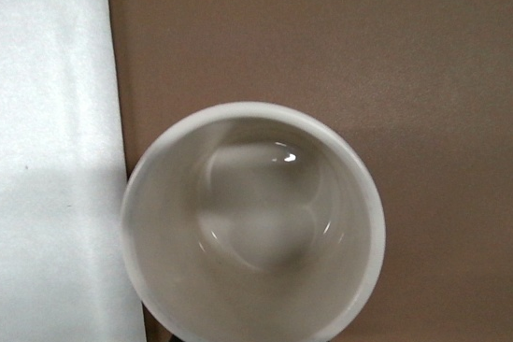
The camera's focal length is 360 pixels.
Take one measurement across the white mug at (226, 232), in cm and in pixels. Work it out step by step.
True size ≈ 8.6 cm
Edge pixels: (122, 232), (384, 232)
Size in the image = 384 − 122 = 262 px
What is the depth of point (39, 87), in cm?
20.7
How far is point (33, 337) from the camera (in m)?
0.239
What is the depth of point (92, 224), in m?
0.221
